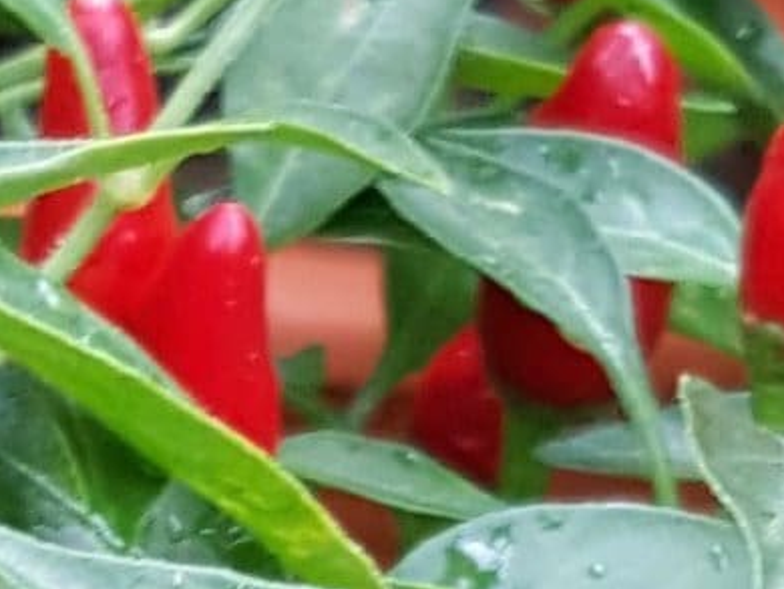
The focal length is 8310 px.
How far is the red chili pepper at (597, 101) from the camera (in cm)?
55.6
